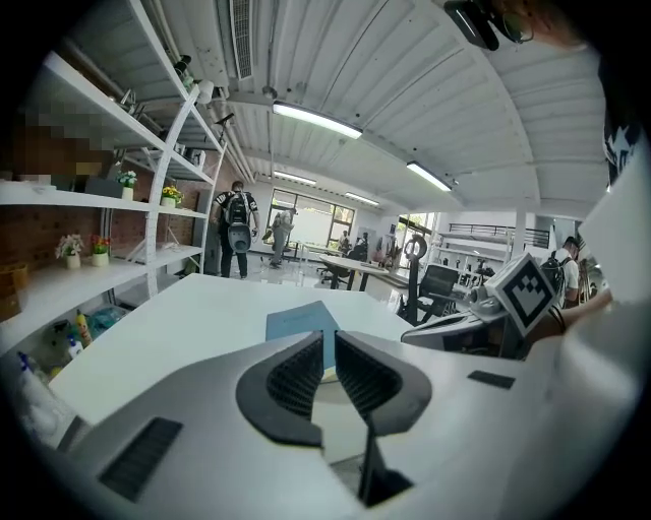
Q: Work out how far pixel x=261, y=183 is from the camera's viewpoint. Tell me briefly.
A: Roughly 4.78 m.
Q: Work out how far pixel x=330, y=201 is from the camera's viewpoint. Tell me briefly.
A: Roughly 4.88 m.
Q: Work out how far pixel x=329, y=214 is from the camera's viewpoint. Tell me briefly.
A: Roughly 4.94 m.
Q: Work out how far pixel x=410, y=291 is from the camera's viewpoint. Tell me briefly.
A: Roughly 0.93 m.
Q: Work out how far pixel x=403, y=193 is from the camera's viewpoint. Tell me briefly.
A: Roughly 4.03 m.
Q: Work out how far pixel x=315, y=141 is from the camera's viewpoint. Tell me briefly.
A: Roughly 2.64 m.
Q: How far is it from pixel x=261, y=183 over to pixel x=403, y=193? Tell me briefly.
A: 4.58 m or so.
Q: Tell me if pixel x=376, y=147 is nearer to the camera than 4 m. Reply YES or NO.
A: YES.
